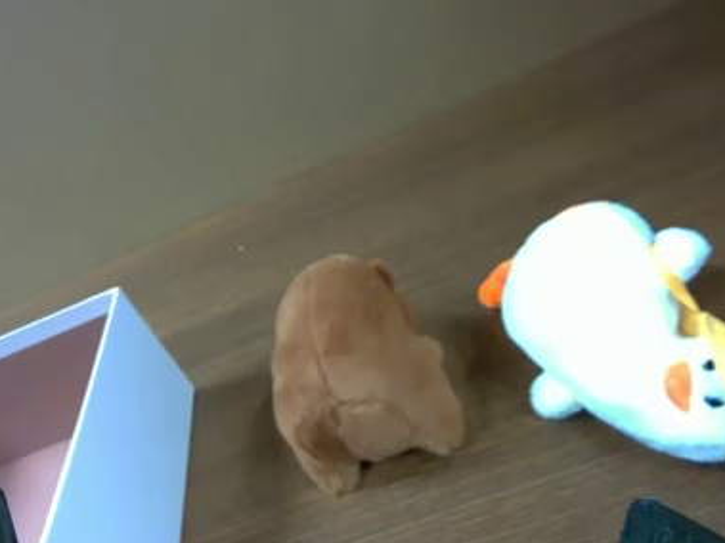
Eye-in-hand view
Suppose the brown plush at pixel 356,373 is to be moved into the white duck plush at pixel 649,358's column of the photo. Is the needed shift toward the left?
Answer:
no
From the viewpoint of someone looking back toward the camera, is the white duck plush at pixel 649,358 right of the brown plush at pixel 356,373?
Answer:
no
